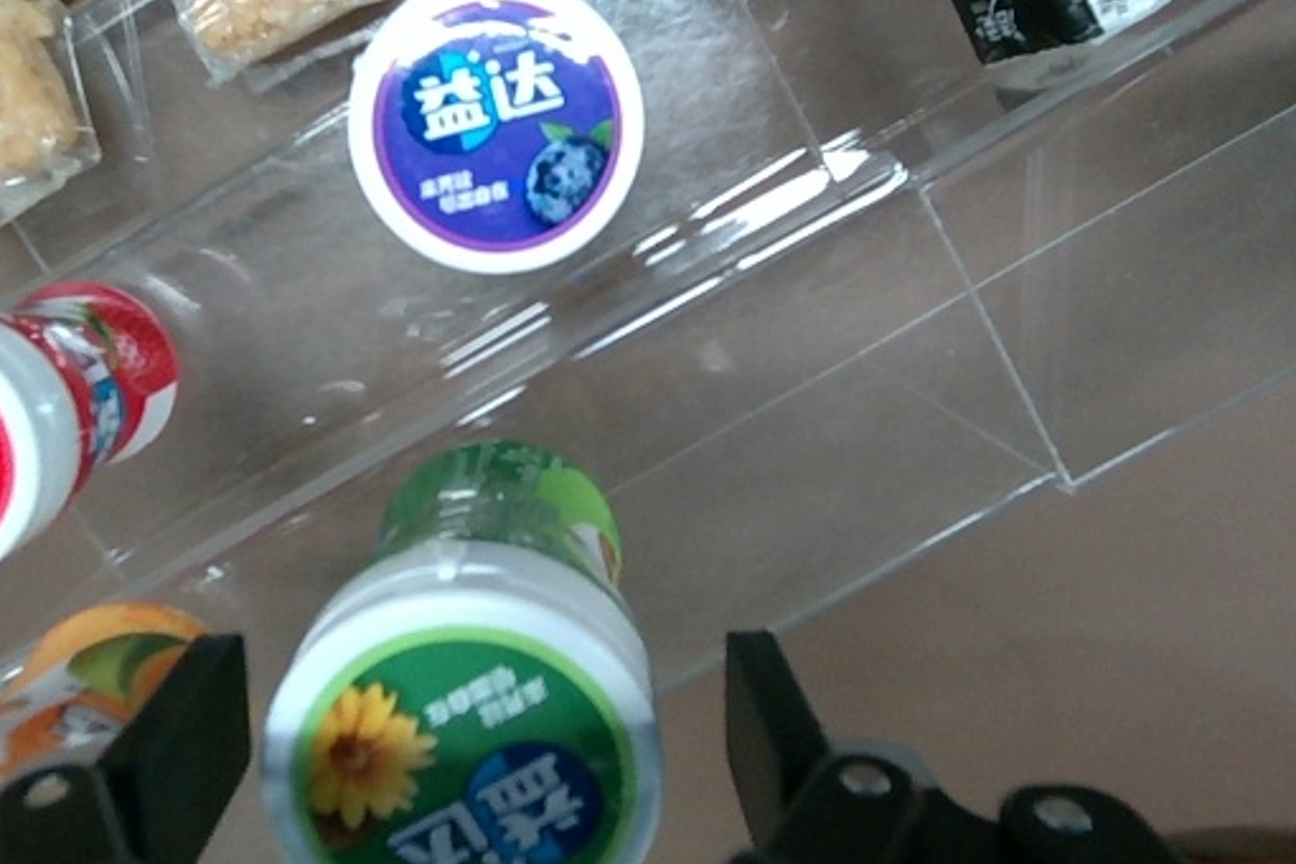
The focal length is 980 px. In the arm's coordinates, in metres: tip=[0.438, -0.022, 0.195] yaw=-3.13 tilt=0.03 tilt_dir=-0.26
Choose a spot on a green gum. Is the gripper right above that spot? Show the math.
Green gum: at (463, 763)
Spot straight below the gripper: (493, 655)
Gap right in the image ~ -0.002 m
Gap up in the image ~ -0.002 m
Image right, in the arm's axes = (cos(yaw), sin(yaw)) = (cos(-3.13), sin(-3.13)) = (-1.000, -0.012)
Image up, in the arm's axes = (-sin(yaw), cos(yaw)) = (0.012, -1.000)
Move = gap right * image right + gap up * image up = -0.002 * (-1.000, -0.012) + (-0.002) * (0.012, -1.000) = (0.002, 0.002) m
Target = tip + move = (0.438, -0.022) + (0.002, 0.002) = (0.440, -0.020) m
Distance to move = sqrt(0.002**2 + 0.002**2) = 0.003 m
Lined up (within 0.02 m)? 0.003 < 0.02, so yes
